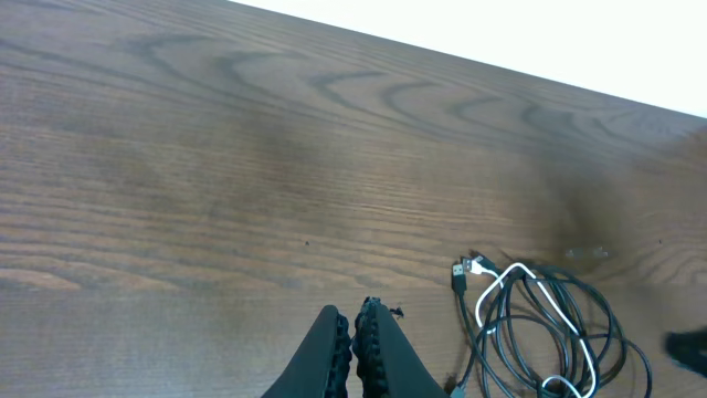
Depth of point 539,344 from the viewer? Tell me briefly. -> About 16.7 in.
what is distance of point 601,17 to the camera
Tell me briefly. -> 20.2 in or so.
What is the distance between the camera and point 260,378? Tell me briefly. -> It's roughly 12.3 in from the lens.
